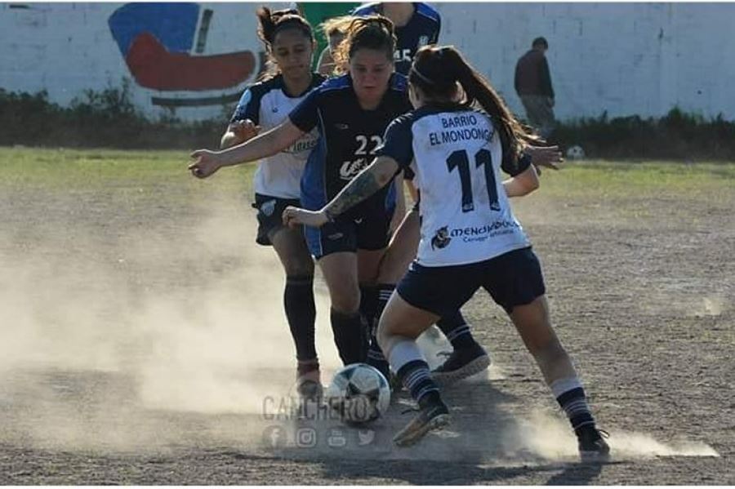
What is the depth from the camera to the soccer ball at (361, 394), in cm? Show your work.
Edges: (324, 394), (391, 394)
Actual span across the line of sight ≈ 28.3 cm
Span in pixels = 391 − 324 = 67 px
Focal length ≈ 2830 px
Distance = focal length × actual span ÷ span in pixels = 2830 × 28.3 ÷ 67 = 1195.4 cm
